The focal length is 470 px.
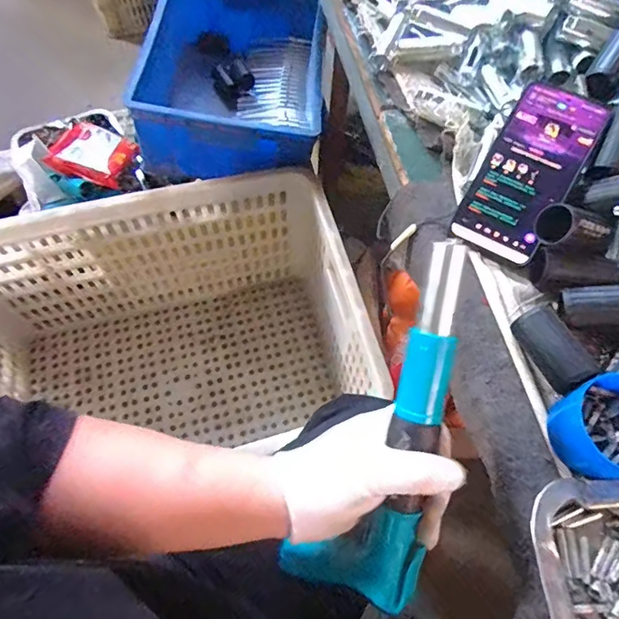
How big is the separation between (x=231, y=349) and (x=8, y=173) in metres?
0.600

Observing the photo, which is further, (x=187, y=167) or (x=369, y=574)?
(x=187, y=167)

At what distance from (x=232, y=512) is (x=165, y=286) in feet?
2.563

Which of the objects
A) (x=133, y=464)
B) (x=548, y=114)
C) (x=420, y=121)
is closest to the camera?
(x=133, y=464)

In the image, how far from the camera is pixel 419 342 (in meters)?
0.299

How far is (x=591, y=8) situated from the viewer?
0.483 m

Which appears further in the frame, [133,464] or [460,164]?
[460,164]

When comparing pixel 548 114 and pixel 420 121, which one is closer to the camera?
pixel 548 114

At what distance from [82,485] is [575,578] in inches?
12.35

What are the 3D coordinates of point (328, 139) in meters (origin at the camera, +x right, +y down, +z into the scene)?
(0.036, -0.319, 0.885)

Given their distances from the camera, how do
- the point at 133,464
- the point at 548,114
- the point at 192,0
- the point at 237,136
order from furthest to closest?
the point at 192,0 → the point at 237,136 → the point at 548,114 → the point at 133,464

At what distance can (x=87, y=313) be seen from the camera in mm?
1026

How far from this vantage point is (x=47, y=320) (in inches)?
39.36

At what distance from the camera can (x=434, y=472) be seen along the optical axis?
0.288 m

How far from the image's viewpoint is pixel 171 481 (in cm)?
30.6

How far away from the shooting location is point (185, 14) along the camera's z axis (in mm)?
906

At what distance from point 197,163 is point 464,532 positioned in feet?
2.598

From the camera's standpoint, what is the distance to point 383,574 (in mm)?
319

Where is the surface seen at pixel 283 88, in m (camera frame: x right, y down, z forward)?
(-0.052, -0.449, 0.959)

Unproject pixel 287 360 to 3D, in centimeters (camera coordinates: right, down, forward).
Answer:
(-4.7, 11.1, 101.9)

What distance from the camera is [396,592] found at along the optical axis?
317 mm

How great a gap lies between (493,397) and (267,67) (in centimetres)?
89.2

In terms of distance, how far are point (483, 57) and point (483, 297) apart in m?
0.293
